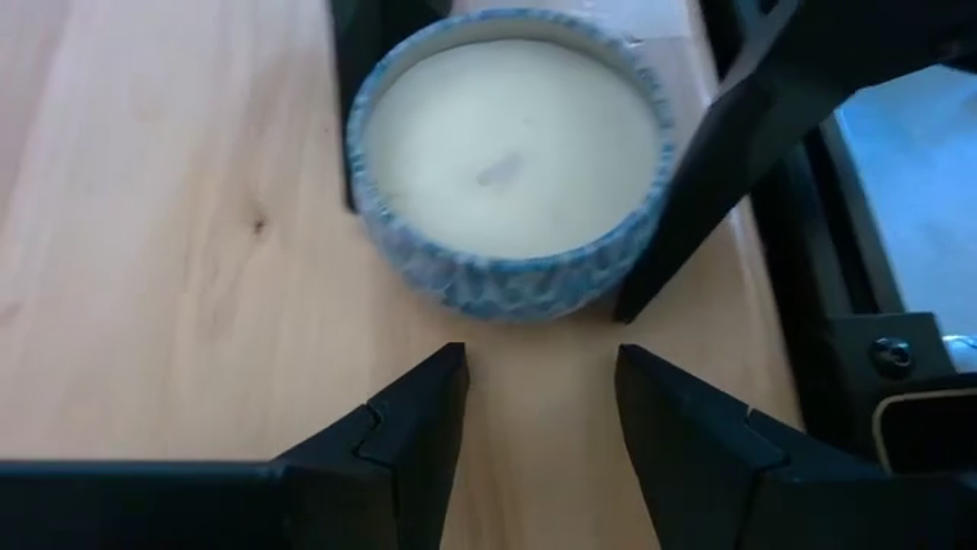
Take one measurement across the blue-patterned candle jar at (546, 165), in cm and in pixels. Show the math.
Real size: about 5.2 cm
Opposite edges: (350, 165), (672, 165)
Size in pixels = 672 - 350 = 322 px
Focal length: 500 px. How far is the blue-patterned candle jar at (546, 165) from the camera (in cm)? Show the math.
Distance = focal length * real size / size in pixels = 500 * 5.2 / 322 = 8.1 cm
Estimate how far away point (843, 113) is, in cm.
11.4
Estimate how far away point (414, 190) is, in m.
0.082
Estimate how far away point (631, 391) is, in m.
0.095
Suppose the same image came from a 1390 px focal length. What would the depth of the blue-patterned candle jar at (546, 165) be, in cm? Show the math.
Distance = focal length * real size / size in pixels = 1390 * 5.2 / 322 = 22.4 cm
